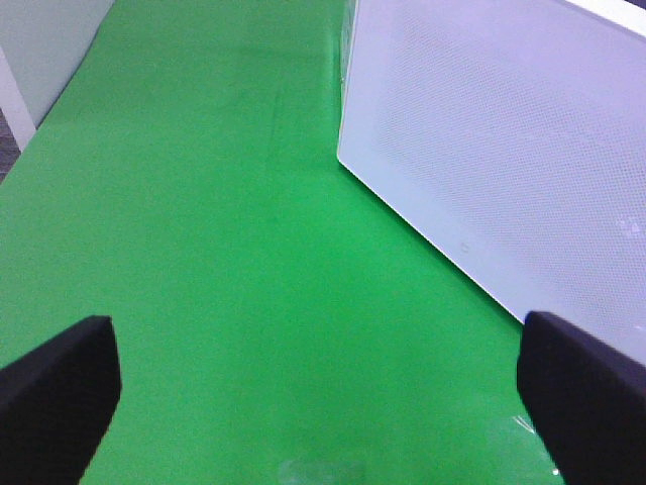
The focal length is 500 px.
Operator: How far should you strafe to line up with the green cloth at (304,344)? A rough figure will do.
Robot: 1 cm to the left
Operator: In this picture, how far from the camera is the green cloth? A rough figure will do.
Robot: approx. 41 cm
